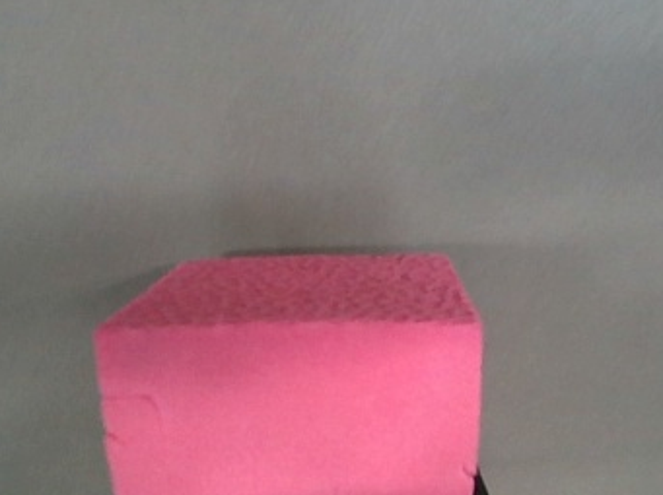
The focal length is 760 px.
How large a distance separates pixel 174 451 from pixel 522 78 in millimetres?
116

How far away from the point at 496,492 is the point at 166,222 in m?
0.11

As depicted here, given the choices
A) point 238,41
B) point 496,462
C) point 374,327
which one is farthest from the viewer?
point 496,462

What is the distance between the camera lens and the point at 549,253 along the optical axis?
0.610 ft

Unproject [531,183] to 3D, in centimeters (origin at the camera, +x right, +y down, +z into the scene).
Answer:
(4.9, -1.6, 18.2)

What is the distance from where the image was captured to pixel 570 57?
17.5 cm

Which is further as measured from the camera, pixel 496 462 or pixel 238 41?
pixel 496 462

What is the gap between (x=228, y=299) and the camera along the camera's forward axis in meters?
0.13

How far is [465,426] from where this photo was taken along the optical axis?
0.384ft

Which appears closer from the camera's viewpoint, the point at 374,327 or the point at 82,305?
the point at 374,327

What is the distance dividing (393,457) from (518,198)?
8.6 centimetres

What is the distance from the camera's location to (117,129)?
17.6cm

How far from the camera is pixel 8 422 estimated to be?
19.2cm

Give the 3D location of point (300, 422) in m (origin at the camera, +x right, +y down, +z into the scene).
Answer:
(-0.005, 0.026, 0.116)

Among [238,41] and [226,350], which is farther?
[238,41]

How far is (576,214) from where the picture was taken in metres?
0.18

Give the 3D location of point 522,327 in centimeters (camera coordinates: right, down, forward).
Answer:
(4.8, 2.0, 19.0)

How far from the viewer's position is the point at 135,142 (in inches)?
6.97

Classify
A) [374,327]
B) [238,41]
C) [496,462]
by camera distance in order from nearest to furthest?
[374,327], [238,41], [496,462]

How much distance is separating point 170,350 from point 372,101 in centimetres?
8.7

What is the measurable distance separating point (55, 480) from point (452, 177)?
12.5 centimetres

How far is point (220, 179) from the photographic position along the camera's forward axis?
17.9 cm
